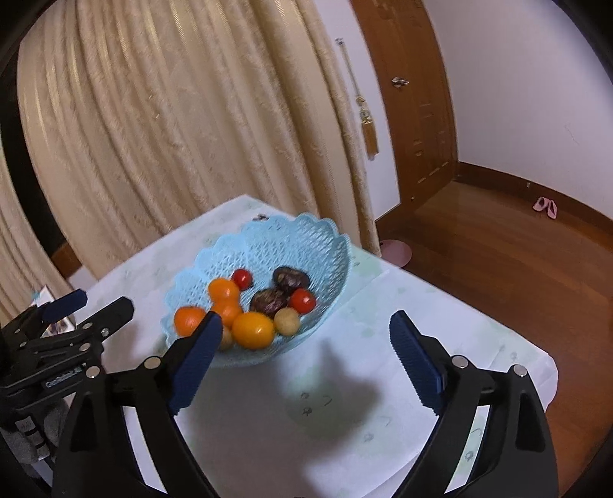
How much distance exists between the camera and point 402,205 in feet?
5.02

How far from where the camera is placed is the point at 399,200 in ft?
4.95

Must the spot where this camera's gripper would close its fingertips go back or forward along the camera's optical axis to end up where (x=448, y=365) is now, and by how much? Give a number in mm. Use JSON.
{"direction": "back", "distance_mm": 64}

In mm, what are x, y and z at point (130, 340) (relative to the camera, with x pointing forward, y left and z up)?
(283, 277, -143)

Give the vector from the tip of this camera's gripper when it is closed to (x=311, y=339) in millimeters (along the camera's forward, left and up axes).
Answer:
(85, -6, -48)

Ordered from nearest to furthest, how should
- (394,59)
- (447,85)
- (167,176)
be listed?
(167,176)
(394,59)
(447,85)

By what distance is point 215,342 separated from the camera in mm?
99

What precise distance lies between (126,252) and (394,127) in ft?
5.04

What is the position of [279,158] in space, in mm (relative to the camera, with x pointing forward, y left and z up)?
(860, 95, 357)

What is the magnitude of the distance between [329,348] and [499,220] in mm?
1833

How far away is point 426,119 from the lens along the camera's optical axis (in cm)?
139.6

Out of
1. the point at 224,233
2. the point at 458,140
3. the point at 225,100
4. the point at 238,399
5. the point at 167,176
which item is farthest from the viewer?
the point at 458,140

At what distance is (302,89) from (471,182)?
196.3cm

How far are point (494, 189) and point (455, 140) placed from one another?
59.6 cm

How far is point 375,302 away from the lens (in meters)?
0.23

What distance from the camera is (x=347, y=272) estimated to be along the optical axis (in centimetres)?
19.2

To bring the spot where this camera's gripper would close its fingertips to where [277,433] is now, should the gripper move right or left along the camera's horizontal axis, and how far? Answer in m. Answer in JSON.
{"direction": "left", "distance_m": 0.021}

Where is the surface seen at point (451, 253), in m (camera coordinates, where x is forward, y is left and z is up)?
(1.245, -0.905, -0.012)

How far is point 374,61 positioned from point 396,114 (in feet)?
1.23

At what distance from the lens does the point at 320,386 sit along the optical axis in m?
0.17

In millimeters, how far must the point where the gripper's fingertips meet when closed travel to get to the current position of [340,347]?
90

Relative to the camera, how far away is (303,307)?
0.23 meters

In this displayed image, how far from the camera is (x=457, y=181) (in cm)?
188.0

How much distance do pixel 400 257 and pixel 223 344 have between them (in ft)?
4.29

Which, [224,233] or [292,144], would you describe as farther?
[292,144]

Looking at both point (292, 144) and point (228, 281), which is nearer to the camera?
point (228, 281)
